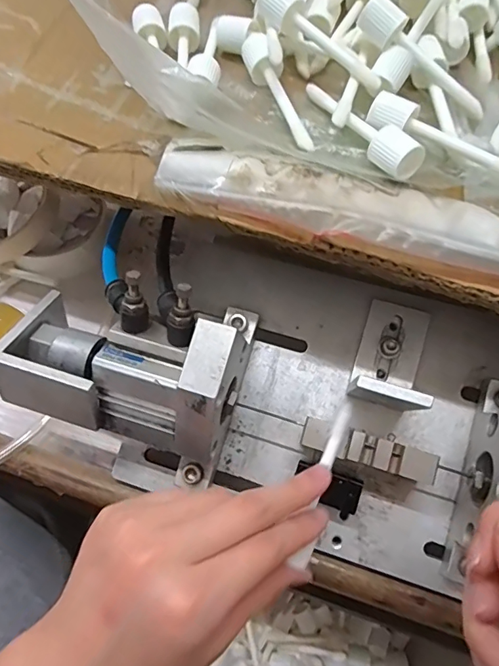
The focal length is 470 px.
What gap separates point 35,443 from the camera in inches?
12.35

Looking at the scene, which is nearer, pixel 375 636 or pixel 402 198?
pixel 402 198

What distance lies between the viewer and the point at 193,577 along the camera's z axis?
173 mm

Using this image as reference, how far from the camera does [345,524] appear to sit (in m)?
0.272

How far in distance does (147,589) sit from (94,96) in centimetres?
25.8

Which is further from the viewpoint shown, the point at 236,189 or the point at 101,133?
the point at 101,133

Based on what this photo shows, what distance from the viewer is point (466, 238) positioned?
20.5 cm

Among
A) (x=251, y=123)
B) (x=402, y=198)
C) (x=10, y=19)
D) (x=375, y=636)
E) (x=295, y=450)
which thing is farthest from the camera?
(x=375, y=636)

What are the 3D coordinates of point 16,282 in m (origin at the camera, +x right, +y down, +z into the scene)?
(-0.188, -0.041, 0.383)

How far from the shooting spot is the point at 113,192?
24.4 centimetres

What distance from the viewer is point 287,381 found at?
11.45 inches

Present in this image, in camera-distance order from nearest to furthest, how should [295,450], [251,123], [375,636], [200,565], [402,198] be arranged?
[200,565]
[402,198]
[251,123]
[295,450]
[375,636]

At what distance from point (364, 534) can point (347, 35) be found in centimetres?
29.1

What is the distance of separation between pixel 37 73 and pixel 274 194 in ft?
0.605

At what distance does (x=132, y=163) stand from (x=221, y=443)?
0.167 m

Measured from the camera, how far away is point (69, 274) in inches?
14.71

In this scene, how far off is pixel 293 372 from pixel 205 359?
0.260 feet

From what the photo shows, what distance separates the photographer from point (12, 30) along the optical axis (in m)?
0.308

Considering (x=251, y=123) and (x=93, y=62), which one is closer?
(x=251, y=123)

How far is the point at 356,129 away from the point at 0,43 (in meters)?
0.234

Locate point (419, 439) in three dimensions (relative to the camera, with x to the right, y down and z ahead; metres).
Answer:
(0.099, 0.062, 0.276)

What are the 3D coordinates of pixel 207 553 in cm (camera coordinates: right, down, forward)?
(-1.6, 8.5, 18.2)

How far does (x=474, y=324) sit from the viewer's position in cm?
28.6
